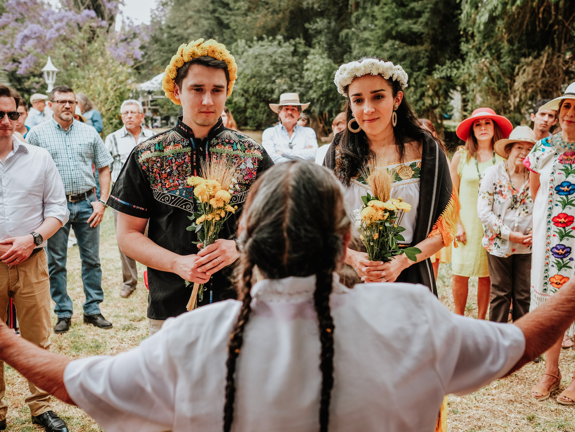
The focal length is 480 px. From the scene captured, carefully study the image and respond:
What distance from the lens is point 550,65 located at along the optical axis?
1251 cm

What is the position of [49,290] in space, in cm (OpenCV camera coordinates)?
(-188, 59, 381)

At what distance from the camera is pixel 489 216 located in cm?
485

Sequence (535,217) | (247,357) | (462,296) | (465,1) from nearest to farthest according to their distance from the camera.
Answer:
1. (247,357)
2. (535,217)
3. (462,296)
4. (465,1)

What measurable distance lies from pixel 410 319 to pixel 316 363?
270mm

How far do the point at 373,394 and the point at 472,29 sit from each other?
1525cm

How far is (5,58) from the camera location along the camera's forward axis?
21.3 meters

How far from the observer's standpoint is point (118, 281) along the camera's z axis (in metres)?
7.20

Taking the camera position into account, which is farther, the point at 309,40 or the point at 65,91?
the point at 309,40

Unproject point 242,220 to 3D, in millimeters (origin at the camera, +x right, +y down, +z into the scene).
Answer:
(-123, 14, 1332)

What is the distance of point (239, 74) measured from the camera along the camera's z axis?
2450cm

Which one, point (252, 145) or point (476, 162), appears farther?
point (476, 162)

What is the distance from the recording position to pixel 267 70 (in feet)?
76.1

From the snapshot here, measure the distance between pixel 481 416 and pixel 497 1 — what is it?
1126cm

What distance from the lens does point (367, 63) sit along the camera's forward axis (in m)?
2.79

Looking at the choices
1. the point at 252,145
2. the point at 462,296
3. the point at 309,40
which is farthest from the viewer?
the point at 309,40

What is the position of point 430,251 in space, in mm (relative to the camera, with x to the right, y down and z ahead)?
(799, 199, 2685)

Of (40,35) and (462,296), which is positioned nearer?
(462,296)

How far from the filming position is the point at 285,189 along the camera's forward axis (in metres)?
1.22

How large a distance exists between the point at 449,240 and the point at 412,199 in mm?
314

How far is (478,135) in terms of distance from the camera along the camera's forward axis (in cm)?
529

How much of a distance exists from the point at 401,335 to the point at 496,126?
4772 millimetres

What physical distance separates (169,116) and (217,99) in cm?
3037
